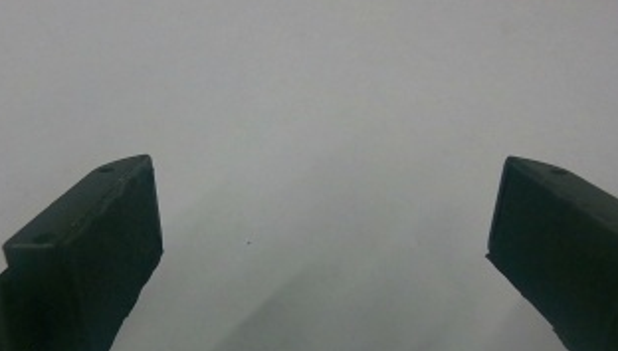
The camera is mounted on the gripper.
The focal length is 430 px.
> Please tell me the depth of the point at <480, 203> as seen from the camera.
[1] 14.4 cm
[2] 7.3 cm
[1] 14.4 cm
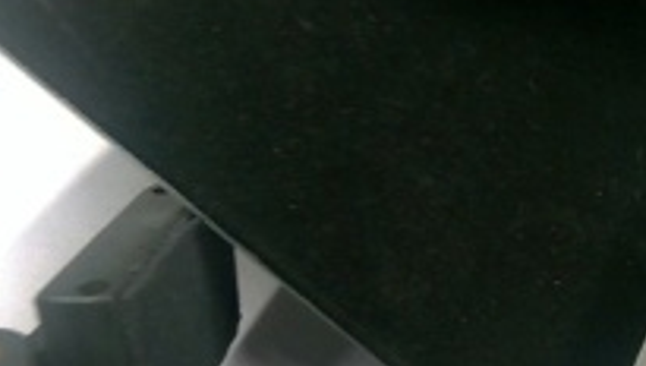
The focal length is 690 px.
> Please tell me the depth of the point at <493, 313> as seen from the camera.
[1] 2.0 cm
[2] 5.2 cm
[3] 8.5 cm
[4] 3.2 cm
[3] 8.5 cm
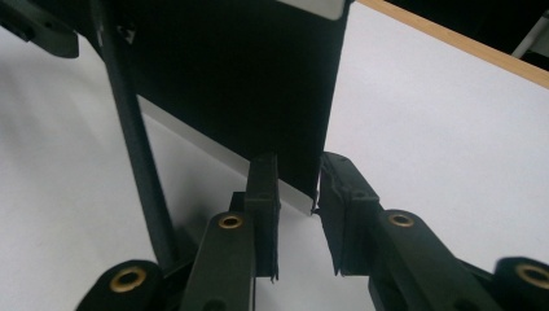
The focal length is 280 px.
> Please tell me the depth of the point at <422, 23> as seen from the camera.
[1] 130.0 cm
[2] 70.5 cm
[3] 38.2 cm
[3] 38.2 cm
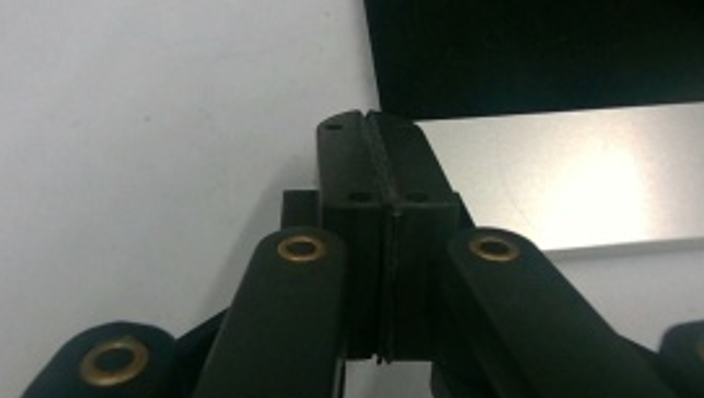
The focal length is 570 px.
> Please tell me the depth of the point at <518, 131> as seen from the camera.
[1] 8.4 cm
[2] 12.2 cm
[2] 12.2 cm
